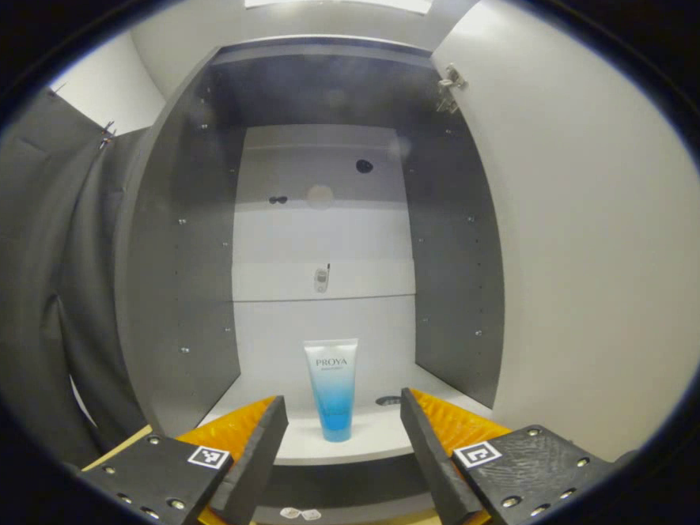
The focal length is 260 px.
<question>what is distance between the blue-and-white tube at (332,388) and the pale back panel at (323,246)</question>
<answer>about 0.344 meters</answer>
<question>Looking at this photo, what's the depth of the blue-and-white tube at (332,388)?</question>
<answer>about 0.225 meters</answer>
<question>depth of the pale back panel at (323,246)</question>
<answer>about 0.515 meters</answer>
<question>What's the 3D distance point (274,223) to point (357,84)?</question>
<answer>about 0.381 meters</answer>
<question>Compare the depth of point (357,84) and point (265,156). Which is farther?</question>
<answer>point (265,156)</answer>
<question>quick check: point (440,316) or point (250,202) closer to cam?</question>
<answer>point (440,316)</answer>
